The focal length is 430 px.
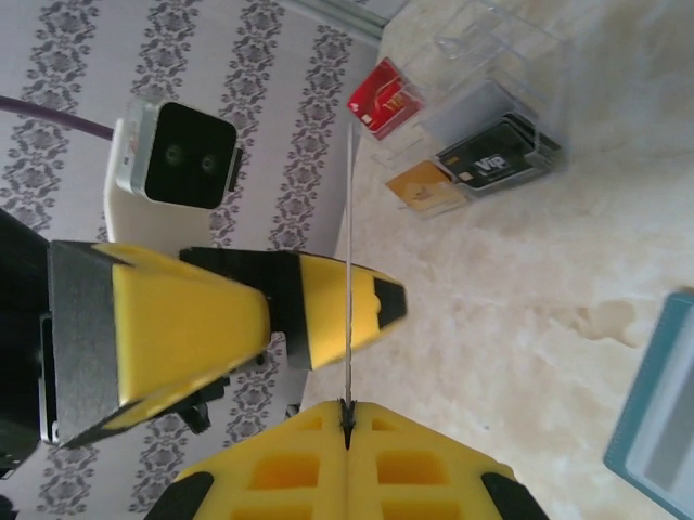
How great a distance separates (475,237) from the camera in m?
0.397

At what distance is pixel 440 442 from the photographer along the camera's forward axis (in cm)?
7.2

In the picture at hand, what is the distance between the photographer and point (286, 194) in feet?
2.528

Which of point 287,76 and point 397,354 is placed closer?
point 397,354

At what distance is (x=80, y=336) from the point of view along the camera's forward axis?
11.3 centimetres

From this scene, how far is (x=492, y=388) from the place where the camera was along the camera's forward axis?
338 millimetres

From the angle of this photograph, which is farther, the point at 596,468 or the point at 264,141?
the point at 264,141

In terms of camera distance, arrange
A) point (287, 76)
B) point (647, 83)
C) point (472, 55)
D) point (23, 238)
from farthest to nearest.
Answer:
1. point (287, 76)
2. point (472, 55)
3. point (647, 83)
4. point (23, 238)

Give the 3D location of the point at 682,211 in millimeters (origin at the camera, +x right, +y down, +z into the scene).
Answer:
(186, -29, 234)

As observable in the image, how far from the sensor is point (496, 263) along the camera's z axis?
363 mm

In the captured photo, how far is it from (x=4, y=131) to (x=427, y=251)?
620mm

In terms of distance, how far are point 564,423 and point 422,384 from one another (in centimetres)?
16.6

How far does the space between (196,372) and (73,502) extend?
0.759 metres

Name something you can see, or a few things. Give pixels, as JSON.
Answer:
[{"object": "clear plastic compartment tray", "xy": [521, 65]}]

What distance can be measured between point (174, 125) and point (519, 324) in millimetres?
273

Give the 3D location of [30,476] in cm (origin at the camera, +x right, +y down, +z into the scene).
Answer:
(-47.9, 32.0, 63.9)

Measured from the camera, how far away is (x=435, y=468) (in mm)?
69

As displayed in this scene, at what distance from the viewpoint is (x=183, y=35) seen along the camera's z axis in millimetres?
689
